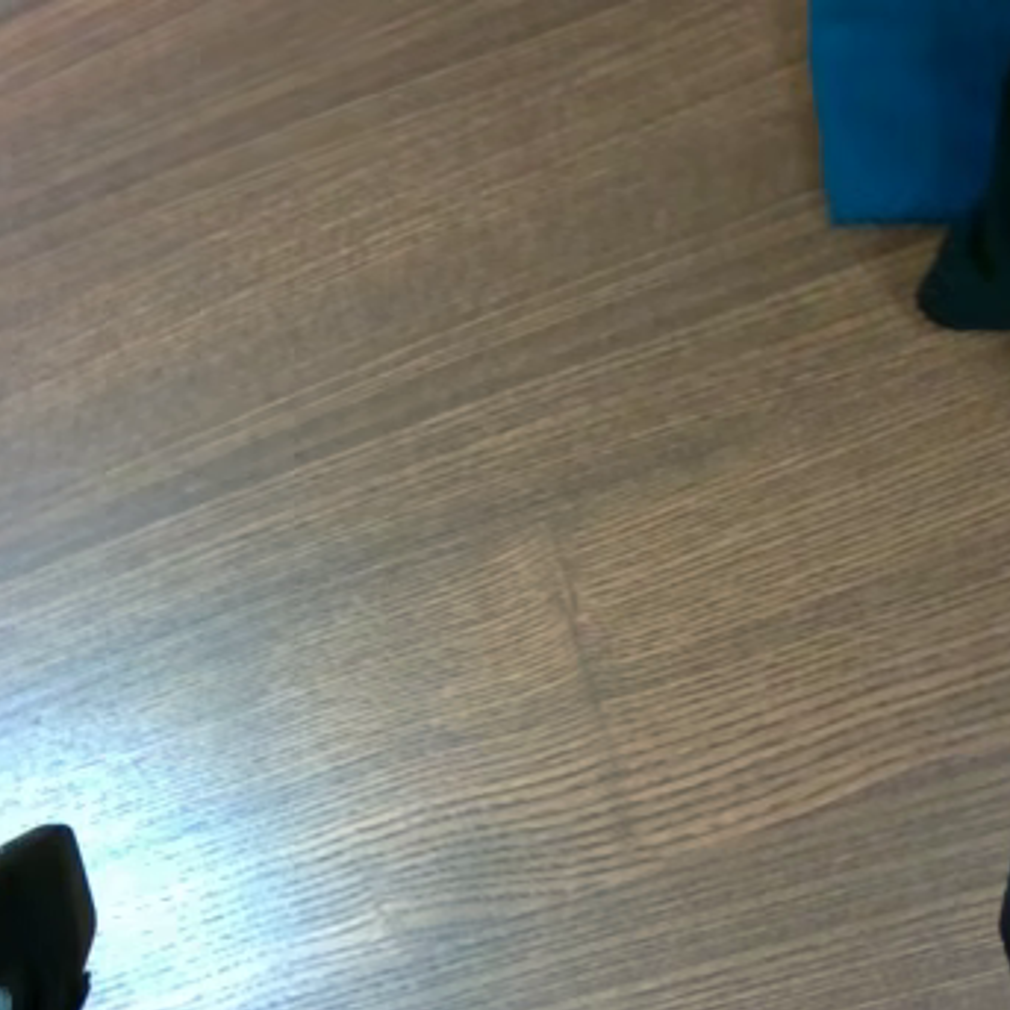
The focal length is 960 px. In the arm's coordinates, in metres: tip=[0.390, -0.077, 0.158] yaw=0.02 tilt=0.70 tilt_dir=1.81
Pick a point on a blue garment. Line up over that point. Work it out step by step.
Blue garment: at (914, 57)
Where the gripper would land: (684, 815)
Error right in the image ≈ 0.074 m
Error up in the image ≈ 0.215 m
Image right, in the arm's axes = (cos(yaw), sin(yaw)) = (cos(0.02), sin(0.02)) = (1.000, 0.020)
Image up, in the arm's axes = (-sin(yaw), cos(yaw)) = (-0.020, 1.000)
Move = error right * image right + error up * image up = 0.074 * (1.000, 0.020) + 0.215 * (-0.020, 1.000) = (0.070, 0.216) m
New position = tip + move = (0.390, -0.077) + (0.070, 0.216) = (0.460, 0.139) m
Distance to move = sqrt(0.070^2 + 0.216^2) = 0.227 m
Lined up before moving (within 0.02 m)? 0.227 >= 0.02, so no
